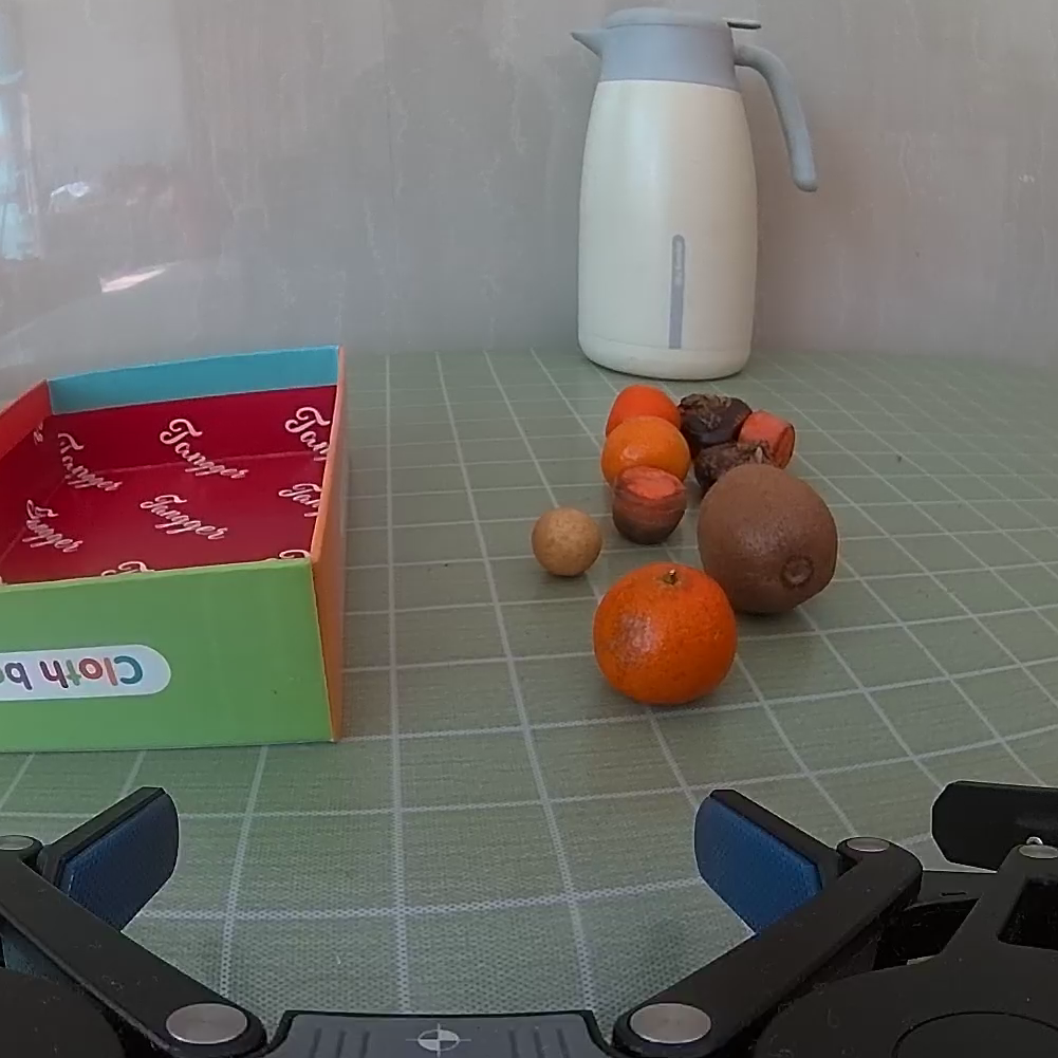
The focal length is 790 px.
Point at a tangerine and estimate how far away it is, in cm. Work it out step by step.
Location: (665, 635)
Edge pixels: (593, 633), (736, 633)
Size in pixels = 736 − 593 = 143 px
Actual size ≈ 4.1 cm
Depth = focal length × actual size ÷ size in pixels = 790 × 4.1 ÷ 143 = 22.7 cm
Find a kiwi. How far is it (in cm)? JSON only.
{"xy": [765, 526], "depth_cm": 24.2}
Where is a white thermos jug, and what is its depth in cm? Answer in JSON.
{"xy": [665, 168], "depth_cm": 44.2}
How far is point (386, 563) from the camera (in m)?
0.309
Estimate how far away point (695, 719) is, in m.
0.220
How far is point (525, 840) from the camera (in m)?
0.183
